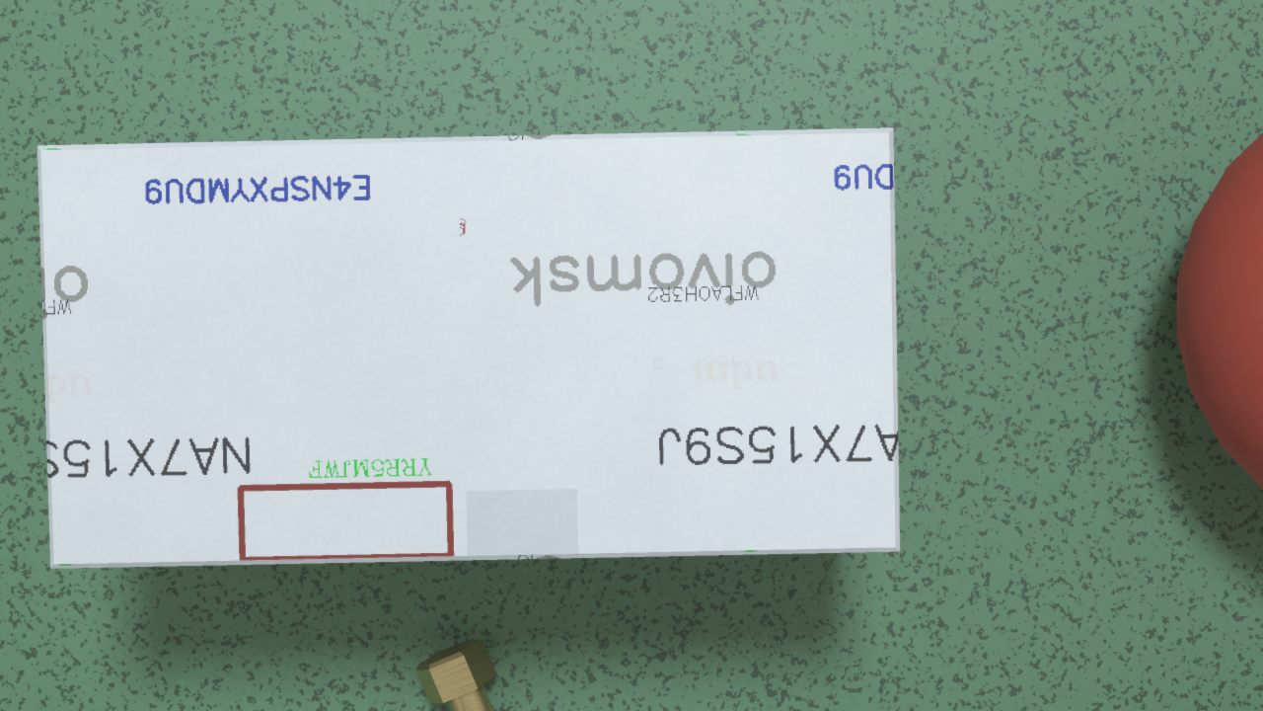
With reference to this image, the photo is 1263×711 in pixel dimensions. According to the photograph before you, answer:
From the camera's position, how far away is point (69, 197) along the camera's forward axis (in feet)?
0.93

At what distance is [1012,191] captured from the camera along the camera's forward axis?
1.190ft

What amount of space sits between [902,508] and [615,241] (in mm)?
109

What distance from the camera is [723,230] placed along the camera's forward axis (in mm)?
285

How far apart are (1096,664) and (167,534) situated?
186 mm

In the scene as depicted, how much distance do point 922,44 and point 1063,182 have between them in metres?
0.04

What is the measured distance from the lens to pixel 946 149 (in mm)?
362

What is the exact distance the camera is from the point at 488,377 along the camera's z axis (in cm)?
28.5

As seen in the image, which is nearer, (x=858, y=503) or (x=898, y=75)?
(x=858, y=503)

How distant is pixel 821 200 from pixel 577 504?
60 mm

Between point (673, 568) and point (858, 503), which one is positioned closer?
point (858, 503)

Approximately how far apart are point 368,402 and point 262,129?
0.322ft

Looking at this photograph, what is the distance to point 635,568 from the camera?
0.36 metres

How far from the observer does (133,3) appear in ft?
1.19

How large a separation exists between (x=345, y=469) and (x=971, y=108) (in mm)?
150

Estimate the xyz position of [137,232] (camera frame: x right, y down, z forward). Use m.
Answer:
(-0.077, -0.019, 0.285)

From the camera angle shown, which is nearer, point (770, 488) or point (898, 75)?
point (770, 488)

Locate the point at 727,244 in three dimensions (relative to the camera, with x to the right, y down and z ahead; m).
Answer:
(0.015, -0.017, 0.285)

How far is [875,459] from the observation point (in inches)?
11.25

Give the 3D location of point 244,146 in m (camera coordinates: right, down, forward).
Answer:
(-0.060, -0.032, 0.284)

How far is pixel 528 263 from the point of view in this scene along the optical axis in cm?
28.5
